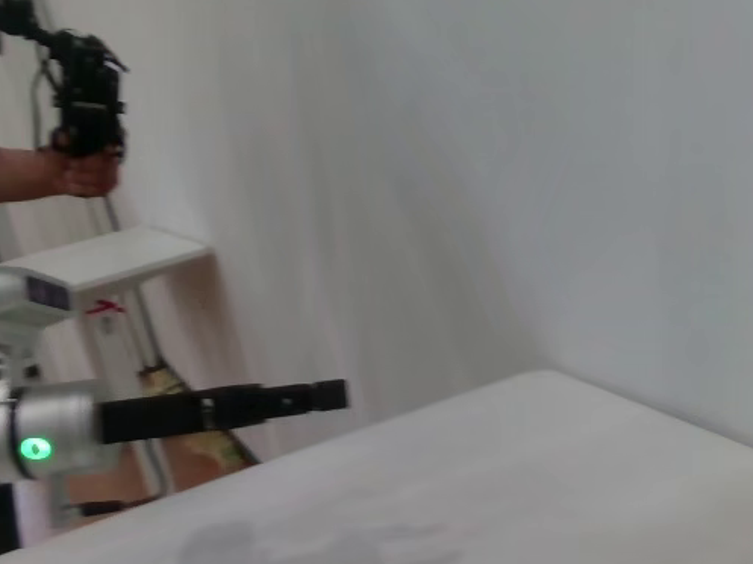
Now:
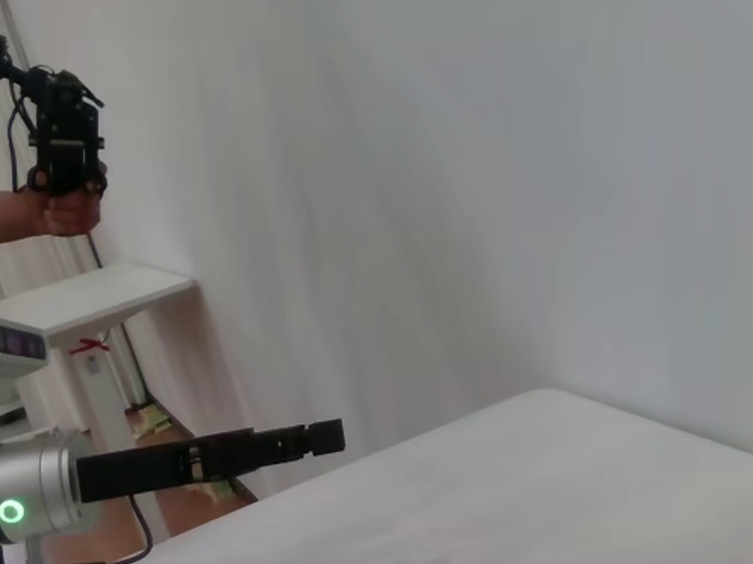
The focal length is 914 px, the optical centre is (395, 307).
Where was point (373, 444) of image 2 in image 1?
[377, 413]
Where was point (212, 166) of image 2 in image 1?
[234, 135]
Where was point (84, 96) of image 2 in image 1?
[106, 60]
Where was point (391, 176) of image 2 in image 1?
[409, 154]
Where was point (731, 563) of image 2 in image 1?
[711, 538]
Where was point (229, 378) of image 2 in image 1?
[240, 346]
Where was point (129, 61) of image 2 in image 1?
[157, 28]
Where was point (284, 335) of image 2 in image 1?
[295, 306]
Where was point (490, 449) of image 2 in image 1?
[489, 422]
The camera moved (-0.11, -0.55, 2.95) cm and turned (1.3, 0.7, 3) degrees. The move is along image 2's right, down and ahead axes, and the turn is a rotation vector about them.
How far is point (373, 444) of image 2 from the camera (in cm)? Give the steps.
In image 1: (377, 413)
Lens distortion: small
Corrected for the turn = (377, 413) rotated by (-1.3, -0.7, -3) degrees = (372, 435)
Parallax in y = 435 - 444 = -9 px, too small to triangulate
Estimated depth ≈ 141.2 cm
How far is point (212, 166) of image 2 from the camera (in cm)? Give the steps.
In image 1: (234, 135)
Lens distortion: small
Corrected for the turn = (234, 135) rotated by (-1.3, -0.7, -3) degrees = (215, 165)
Parallax in x = 215 - 212 = 3 px, too small to triangulate
Estimated depth ≈ 164.6 cm
